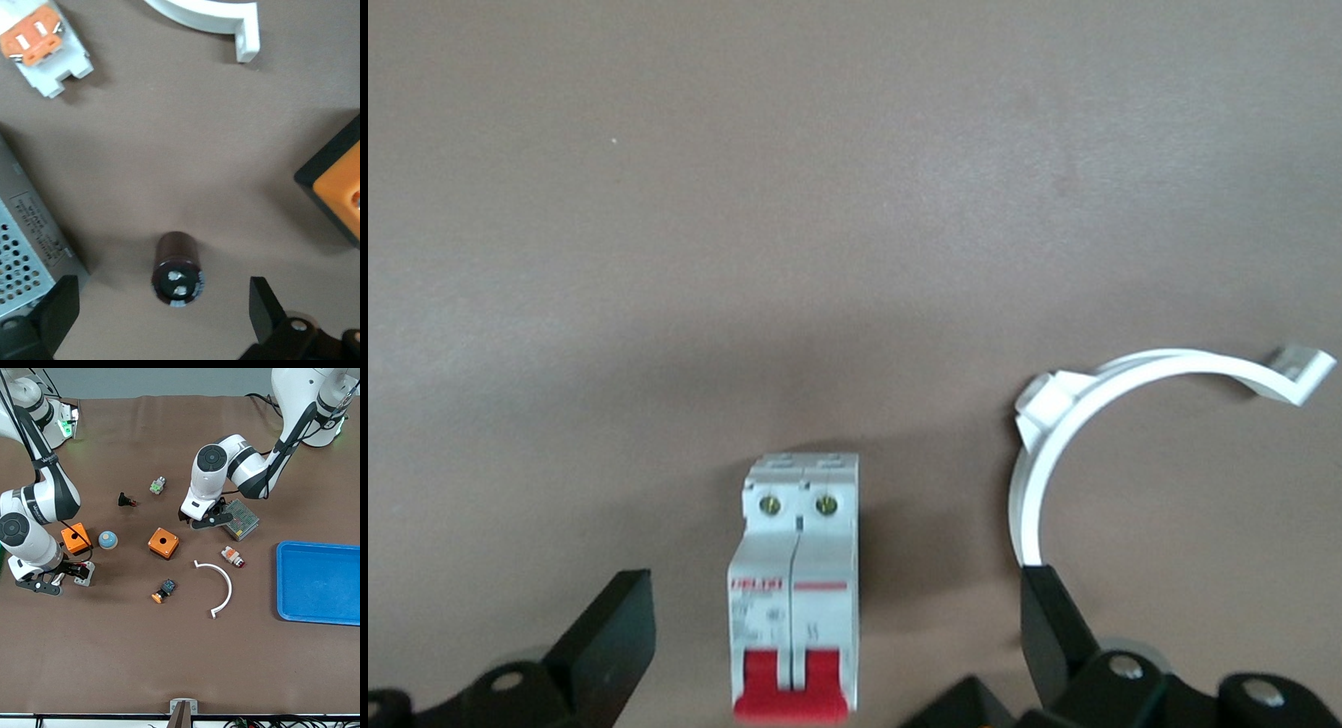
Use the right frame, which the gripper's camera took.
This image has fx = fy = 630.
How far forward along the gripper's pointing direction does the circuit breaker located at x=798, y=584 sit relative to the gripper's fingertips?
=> That'd be 1.2cm.
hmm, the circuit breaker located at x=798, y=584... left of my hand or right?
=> Confirmed: left.
